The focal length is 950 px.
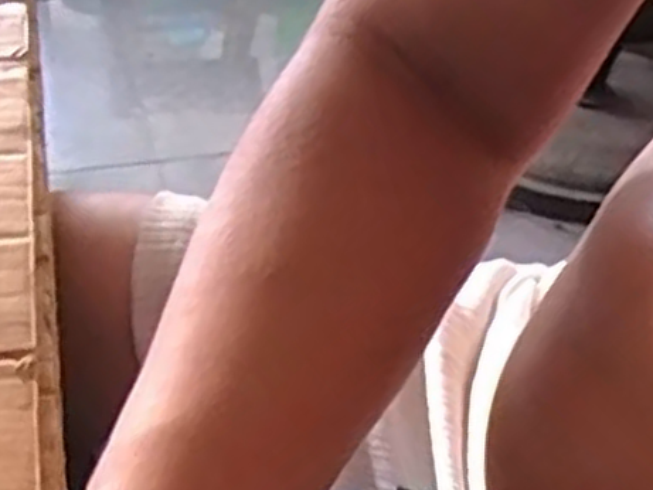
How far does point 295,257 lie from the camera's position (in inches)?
11.61

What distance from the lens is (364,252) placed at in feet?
1.005

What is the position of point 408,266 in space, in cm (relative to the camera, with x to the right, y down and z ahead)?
(2.5, 0.8, 31.6)

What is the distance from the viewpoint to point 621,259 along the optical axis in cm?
32.2

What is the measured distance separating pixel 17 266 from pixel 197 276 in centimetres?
16.7

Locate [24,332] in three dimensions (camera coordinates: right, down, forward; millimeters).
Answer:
(-132, 38, 401)

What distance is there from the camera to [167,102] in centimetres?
139.2

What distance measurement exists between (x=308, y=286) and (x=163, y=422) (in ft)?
0.209

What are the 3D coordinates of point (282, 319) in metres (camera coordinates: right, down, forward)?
(-0.014, 0.022, 0.285)

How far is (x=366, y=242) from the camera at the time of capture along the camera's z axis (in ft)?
1.009

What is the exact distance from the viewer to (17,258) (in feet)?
1.427

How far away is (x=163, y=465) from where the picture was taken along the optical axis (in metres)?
0.245

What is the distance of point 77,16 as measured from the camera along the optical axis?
151.2cm

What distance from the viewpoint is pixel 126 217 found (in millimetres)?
540
